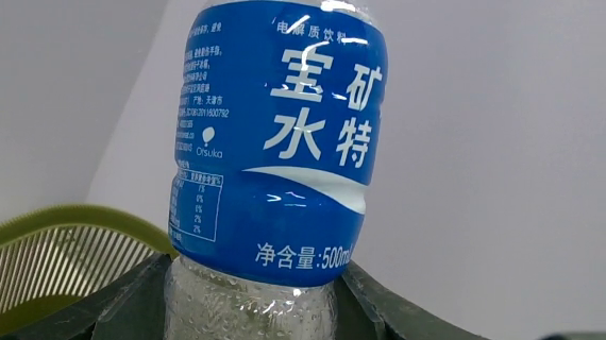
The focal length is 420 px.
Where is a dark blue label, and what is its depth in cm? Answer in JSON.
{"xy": [283, 90], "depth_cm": 10.2}
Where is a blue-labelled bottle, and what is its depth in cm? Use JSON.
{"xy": [285, 63], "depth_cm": 10.1}
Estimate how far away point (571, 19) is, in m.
0.333
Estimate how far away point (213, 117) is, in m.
0.108
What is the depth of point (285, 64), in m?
0.101
